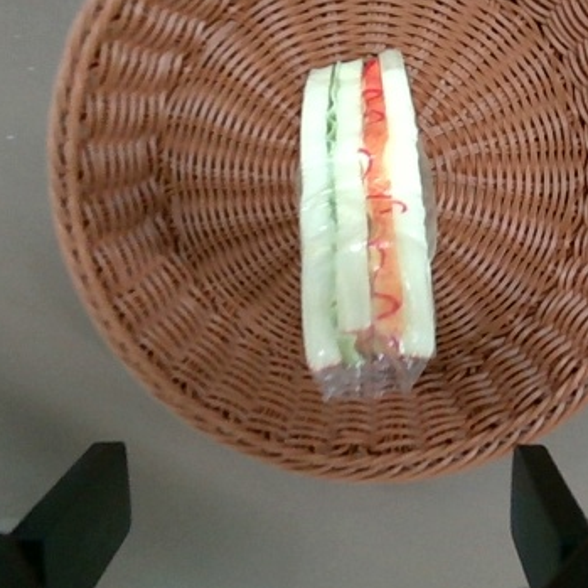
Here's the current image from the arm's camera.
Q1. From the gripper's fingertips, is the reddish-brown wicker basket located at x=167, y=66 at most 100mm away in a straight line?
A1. Nope

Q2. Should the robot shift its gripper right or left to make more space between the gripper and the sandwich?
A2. Left

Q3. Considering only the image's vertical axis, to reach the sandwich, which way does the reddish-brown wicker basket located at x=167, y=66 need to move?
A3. Down

